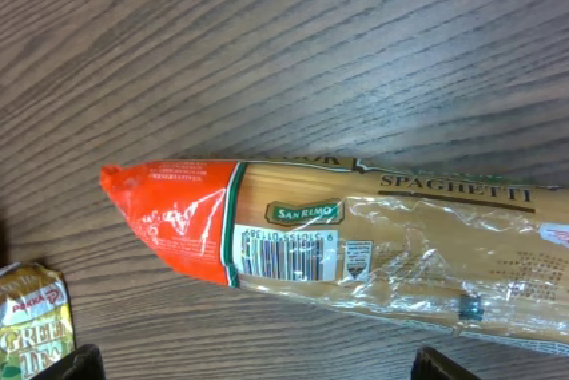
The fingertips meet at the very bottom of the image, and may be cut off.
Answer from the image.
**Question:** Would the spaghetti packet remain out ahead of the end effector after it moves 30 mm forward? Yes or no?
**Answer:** Yes

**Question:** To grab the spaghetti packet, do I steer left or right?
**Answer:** Right

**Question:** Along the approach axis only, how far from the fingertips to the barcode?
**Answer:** 86 mm

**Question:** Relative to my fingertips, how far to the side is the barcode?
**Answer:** 13 mm right

